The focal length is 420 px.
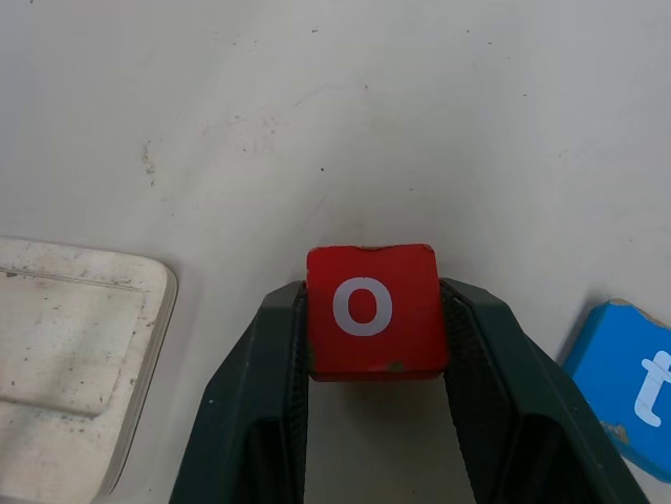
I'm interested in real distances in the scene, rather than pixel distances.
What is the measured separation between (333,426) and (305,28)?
0.131 metres

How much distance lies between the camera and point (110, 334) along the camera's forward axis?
0.105 m

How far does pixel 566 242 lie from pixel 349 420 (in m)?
0.072

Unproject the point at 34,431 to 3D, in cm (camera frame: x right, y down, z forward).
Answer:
(-6.8, 4.1, 9.4)

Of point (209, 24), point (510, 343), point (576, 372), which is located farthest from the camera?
point (209, 24)

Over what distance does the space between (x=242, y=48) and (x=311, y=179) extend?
0.201 ft

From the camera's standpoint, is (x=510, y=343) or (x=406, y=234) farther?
(x=406, y=234)

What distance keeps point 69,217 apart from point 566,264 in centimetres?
14.1

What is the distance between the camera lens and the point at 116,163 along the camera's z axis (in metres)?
0.131

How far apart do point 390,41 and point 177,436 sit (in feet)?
0.443

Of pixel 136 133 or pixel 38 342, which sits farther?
pixel 136 133

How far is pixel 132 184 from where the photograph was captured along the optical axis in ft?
0.416

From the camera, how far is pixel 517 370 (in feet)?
0.206

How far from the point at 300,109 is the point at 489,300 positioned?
0.087 metres

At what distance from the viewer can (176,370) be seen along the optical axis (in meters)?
0.102

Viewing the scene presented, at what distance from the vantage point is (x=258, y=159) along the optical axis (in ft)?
0.416

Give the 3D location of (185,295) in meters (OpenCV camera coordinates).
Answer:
(-0.039, 0.012, 0.110)

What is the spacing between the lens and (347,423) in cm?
9.5

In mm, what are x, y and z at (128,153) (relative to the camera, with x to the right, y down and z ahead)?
(-64, -31, 132)

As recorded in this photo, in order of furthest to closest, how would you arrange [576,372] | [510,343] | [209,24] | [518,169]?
1. [209,24]
2. [518,169]
3. [576,372]
4. [510,343]

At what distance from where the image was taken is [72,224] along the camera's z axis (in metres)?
0.122

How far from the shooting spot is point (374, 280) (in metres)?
0.091
